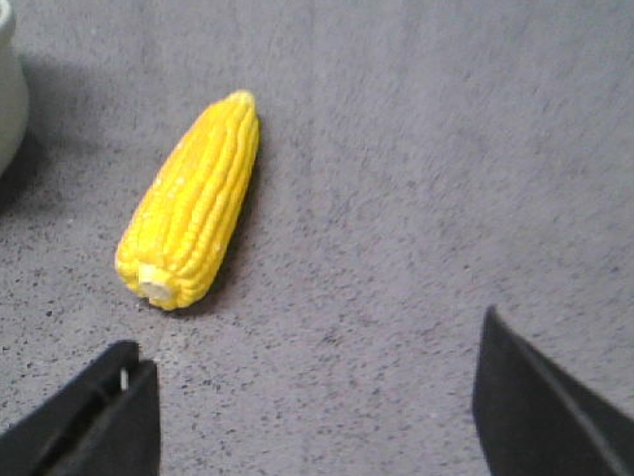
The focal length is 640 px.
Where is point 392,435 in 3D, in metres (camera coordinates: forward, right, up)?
(0.292, 0.033, -0.088)

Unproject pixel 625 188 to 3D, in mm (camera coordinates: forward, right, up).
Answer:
(418, 198, 32)

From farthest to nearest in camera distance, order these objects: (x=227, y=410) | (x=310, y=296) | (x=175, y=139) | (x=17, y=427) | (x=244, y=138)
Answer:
(x=175, y=139) > (x=244, y=138) > (x=310, y=296) > (x=227, y=410) > (x=17, y=427)

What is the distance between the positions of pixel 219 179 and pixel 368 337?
11.6cm

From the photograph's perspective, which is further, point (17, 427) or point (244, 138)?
point (244, 138)

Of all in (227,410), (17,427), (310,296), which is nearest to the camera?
(17,427)

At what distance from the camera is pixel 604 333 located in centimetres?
33.6

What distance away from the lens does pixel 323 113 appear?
466mm

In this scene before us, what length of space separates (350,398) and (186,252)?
4.10 inches

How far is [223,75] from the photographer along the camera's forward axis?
49.9 centimetres

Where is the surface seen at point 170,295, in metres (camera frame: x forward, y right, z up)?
(0.312, -0.071, -0.028)

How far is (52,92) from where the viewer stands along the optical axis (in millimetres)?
473

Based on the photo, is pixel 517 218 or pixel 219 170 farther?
pixel 517 218

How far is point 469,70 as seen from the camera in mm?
516

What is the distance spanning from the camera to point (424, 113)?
47.0cm

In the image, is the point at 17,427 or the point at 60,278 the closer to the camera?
the point at 17,427

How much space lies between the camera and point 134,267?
30.9 cm

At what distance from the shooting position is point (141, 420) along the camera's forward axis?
0.352ft

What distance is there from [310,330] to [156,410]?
216mm

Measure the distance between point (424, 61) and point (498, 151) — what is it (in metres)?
0.124

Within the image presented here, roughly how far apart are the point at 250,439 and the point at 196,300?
8.4 cm

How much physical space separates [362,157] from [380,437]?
201 millimetres

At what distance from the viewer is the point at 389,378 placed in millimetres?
312
